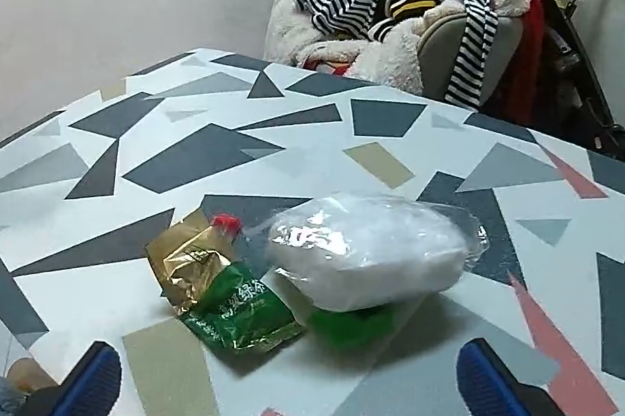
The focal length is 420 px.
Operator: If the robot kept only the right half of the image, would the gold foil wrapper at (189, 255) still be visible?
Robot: no
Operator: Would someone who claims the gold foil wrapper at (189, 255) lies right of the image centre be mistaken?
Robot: yes
